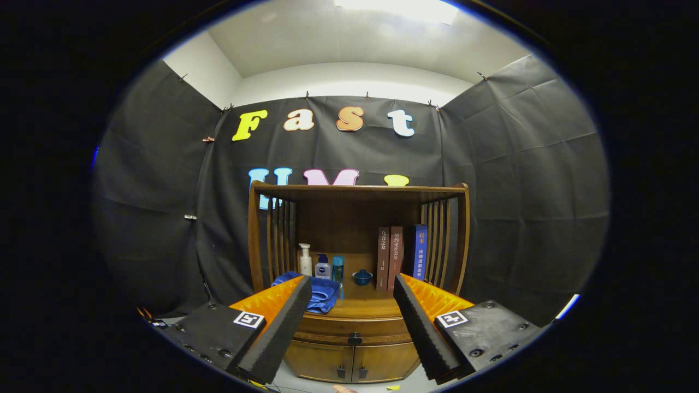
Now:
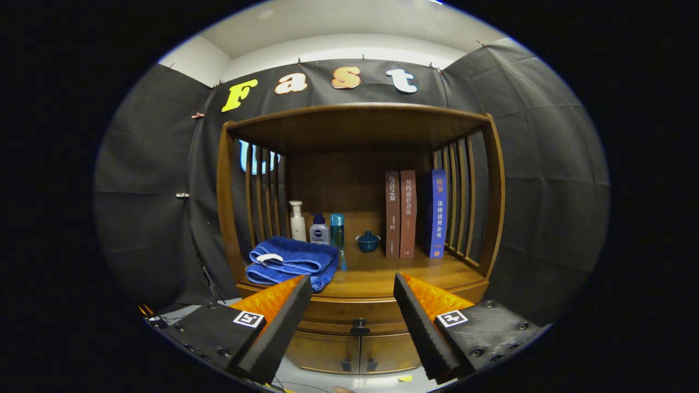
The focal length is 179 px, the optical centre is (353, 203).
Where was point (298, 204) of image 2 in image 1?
[307, 247]
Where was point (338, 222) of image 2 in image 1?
[339, 263]
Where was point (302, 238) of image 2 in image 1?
[309, 273]
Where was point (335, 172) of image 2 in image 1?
[337, 218]
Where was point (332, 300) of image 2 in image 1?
[333, 319]
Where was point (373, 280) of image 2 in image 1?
[366, 306]
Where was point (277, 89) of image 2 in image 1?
[286, 125]
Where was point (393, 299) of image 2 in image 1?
[379, 321]
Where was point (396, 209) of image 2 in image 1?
[385, 255]
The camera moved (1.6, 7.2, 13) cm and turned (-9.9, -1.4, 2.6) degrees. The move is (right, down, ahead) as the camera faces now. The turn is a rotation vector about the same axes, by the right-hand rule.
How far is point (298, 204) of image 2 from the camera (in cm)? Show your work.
In image 1: (307, 247)
Lens distortion: too large to triangulate
Estimated depth: about 50.0 cm
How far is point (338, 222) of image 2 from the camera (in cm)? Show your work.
In image 1: (339, 263)
Lens distortion: too large to triangulate
Estimated depth: about 48.9 cm
